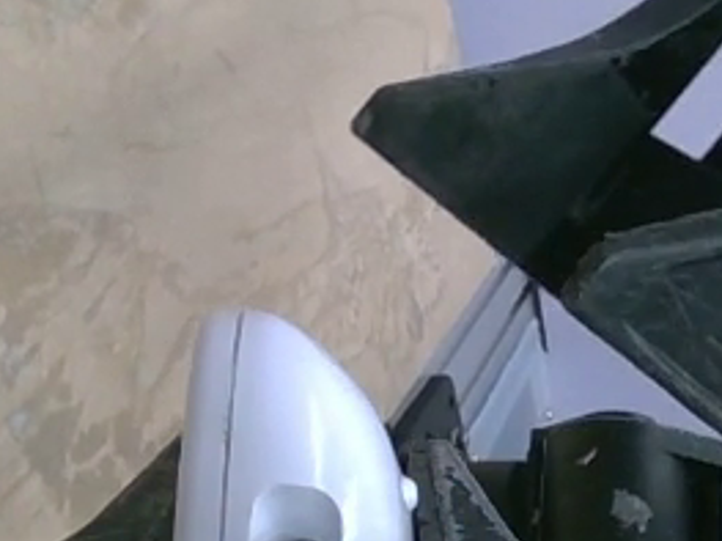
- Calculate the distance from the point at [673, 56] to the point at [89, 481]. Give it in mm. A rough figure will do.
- 205 millimetres
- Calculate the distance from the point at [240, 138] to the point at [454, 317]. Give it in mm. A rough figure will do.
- 248 millimetres
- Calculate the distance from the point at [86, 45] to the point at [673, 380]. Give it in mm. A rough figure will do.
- 227 millimetres
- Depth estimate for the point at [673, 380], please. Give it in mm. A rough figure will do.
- 211 millimetres
